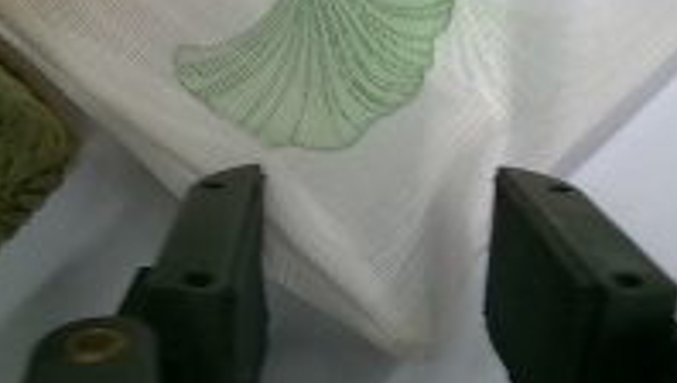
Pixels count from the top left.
point (323, 326) observed depth	12.1 cm.
spatial distance point (288, 288) to point (323, 155)	2.1 cm.
lens-to-point (323, 155) distance	11.4 cm.
depth at point (5, 285)	12.0 cm.
